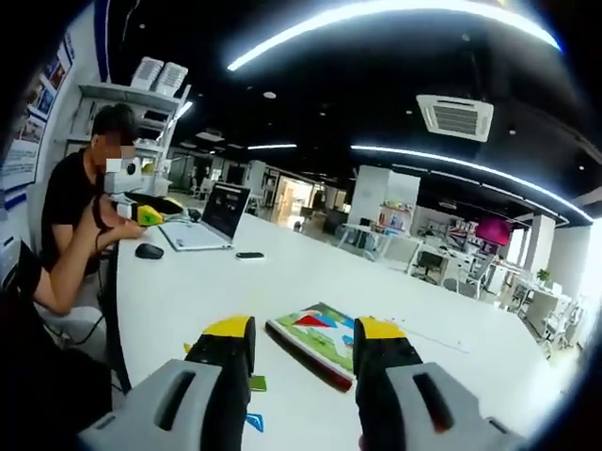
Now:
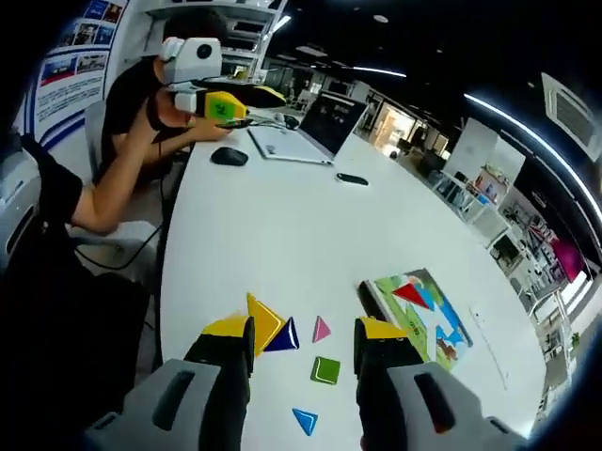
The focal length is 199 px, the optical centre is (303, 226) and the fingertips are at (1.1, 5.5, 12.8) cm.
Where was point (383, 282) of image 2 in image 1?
[283, 319]
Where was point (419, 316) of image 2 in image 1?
[322, 333]
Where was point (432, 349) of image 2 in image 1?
[341, 351]
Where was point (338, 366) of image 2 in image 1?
[263, 379]
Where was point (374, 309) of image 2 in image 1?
[280, 337]
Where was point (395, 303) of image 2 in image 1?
[297, 330]
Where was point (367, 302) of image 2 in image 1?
[274, 334]
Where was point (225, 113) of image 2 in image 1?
[150, 221]
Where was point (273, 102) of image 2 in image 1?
[176, 210]
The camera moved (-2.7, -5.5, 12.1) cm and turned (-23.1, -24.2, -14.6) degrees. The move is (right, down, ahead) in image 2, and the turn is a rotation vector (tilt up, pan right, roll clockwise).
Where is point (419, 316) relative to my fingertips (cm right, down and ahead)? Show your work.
Match in image 1: (322, 333)
Lens distortion: too large to triangulate
Depth ~ 25.2 cm
Right of the camera ~ 18.4 cm
Down from the camera ~ 14.2 cm
From the fingertips = (right, down, depth) - fingertips = (18.4, 14.2, 25.2) - (1.1, 5.5, 12.8) = (17.3, 8.7, 12.4) cm
Between the fingers? no
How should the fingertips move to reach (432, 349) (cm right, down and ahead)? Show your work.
Match in image 1: (341, 351)
Lens distortion: too large to triangulate
Depth ~ 20.4 cm
Right of the camera ~ 18.9 cm
Down from the camera ~ 18.1 cm
From the fingertips = (right, down, depth) - fingertips = (18.9, 18.1, 20.4) - (1.1, 5.5, 12.8) = (17.8, 12.6, 7.6) cm
Between the fingers? no
